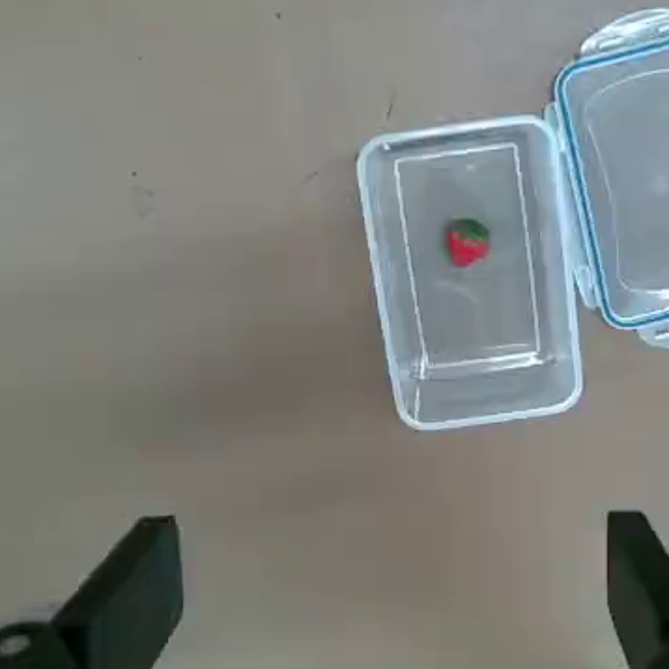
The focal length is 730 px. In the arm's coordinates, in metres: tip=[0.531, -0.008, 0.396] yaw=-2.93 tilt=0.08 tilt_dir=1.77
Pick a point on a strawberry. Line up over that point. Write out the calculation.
Strawberry: pixel (468, 241)
Where the gripper would land: (430, 235)
Error right in the picture ≈ 0.027 m
Error up in the picture ≈ -0.002 m
Picture right, in the arm's axes = (cos(yaw), sin(yaw)) = (cos(-2.93), sin(-2.93)) = (-0.978, -0.210)
Picture up, in the arm's axes = (-sin(yaw), cos(yaw)) = (0.210, -0.978)
Move = error right × picture right + error up × picture up = 0.027 × (-0.978, -0.210) + (-0.002) × (0.210, -0.978) = (-0.027, -0.004) m
Goal = tip + move = (0.531, -0.008) + (-0.027, -0.004) = (0.504, -0.012) m
Length of the move = √((-0.027)² + (-0.004)²) = 0.027 m
Lined up to begin with (within 0.02 m)? 0.027 ≥ 0.02, so no
